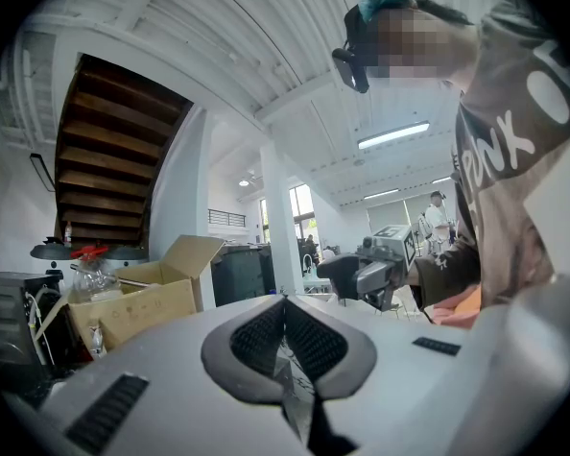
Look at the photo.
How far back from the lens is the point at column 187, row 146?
About 123.8 centimeters.
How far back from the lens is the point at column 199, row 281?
About 86.4 centimeters.
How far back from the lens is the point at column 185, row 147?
About 126.6 centimeters.
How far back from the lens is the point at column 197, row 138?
About 112.4 centimeters.
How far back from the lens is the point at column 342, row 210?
About 522.1 centimeters.
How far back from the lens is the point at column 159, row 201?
About 161.6 centimeters.
